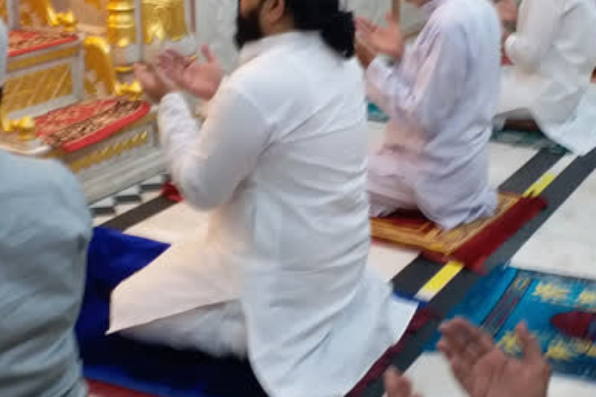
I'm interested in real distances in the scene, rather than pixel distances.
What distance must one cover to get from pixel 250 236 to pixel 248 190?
0.12 meters

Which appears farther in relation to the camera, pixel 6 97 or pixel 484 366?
pixel 6 97

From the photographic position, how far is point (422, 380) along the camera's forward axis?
2.95 meters

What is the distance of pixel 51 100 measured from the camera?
14.9ft

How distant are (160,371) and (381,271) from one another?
102 cm

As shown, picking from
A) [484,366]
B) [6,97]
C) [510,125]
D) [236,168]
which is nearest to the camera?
[484,366]

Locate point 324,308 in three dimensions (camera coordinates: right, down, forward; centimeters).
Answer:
(7, 30, 283)

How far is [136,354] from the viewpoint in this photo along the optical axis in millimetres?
2973

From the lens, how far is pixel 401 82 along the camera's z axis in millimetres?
3935

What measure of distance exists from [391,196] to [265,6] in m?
1.55

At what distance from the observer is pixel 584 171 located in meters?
4.79

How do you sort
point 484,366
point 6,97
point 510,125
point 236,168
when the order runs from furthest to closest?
point 510,125 > point 6,97 > point 236,168 > point 484,366

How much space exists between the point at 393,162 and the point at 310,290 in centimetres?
137

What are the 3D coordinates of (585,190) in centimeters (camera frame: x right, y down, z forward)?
(127, -4, 453)

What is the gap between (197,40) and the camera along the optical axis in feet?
16.5

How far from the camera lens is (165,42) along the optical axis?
465cm

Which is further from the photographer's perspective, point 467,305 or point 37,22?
point 37,22

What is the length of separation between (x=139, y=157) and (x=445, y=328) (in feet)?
10.6

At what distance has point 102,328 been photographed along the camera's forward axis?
303 centimetres

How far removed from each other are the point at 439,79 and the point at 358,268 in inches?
44.3

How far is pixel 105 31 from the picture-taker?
460cm

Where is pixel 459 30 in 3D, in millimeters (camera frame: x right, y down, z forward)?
(576, -600, 3666)

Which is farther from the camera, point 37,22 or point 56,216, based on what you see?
point 37,22
